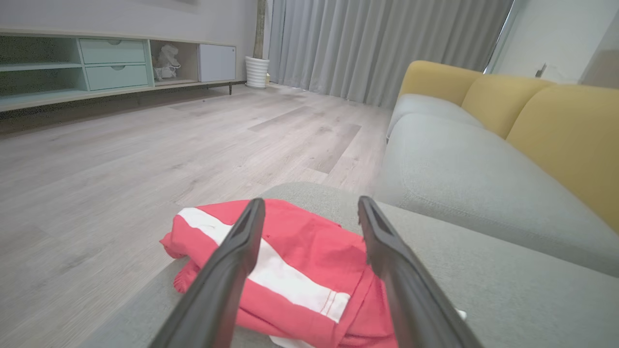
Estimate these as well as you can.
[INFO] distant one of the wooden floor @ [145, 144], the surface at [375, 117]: The surface at [375, 117].
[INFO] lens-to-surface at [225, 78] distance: 7.8 feet.
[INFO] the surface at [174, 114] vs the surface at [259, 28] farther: The surface at [259, 28].
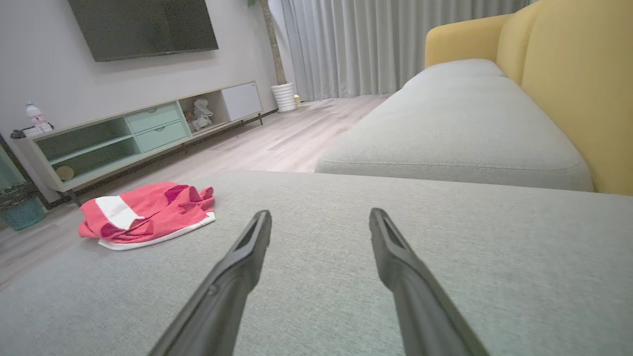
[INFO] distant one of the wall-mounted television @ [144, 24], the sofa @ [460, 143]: The wall-mounted television.
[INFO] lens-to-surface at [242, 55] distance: 9.7 feet.
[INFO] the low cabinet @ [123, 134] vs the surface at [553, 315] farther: The low cabinet @ [123, 134].
